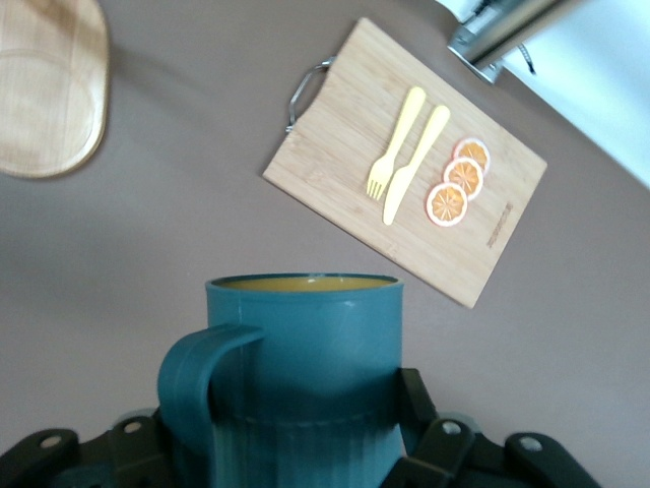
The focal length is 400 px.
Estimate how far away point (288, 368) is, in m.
0.119
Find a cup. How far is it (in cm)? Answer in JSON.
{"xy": [278, 395], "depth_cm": 11.9}
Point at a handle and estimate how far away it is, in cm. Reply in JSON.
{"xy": [416, 97], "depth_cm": 50.0}
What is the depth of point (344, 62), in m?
0.483
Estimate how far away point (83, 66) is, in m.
0.417
